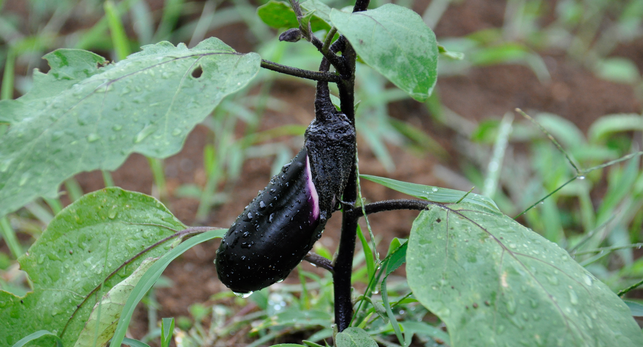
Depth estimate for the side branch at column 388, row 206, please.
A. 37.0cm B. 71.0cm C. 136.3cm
A
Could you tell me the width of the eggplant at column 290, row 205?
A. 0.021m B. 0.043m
B
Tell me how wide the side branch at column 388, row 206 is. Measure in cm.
0.7cm
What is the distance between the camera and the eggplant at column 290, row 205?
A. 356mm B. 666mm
A
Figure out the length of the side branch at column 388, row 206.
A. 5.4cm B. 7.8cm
A
